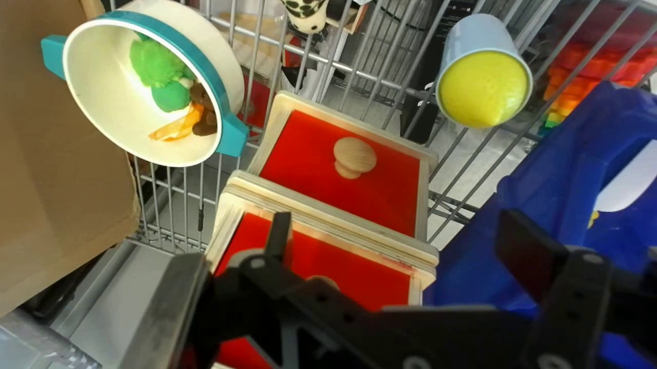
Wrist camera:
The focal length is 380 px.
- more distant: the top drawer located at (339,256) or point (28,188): Point (28,188).
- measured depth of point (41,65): 30.2 centimeters.
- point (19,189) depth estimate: 33.9 centimeters.
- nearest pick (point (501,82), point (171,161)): Point (501,82).
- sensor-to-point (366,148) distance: 27.5 centimeters.
